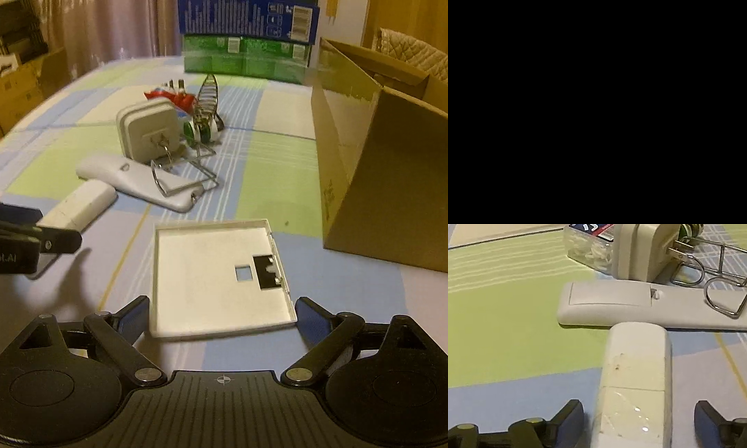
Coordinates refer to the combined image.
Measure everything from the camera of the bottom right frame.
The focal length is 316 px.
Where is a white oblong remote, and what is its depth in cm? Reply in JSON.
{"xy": [635, 396], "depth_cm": 16.2}
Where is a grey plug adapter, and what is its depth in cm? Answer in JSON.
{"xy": [648, 240], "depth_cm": 20.7}
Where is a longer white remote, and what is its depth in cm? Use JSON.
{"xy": [656, 309], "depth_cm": 21.2}
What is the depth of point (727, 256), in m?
0.286
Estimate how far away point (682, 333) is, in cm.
21.8
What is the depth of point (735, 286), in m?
0.257
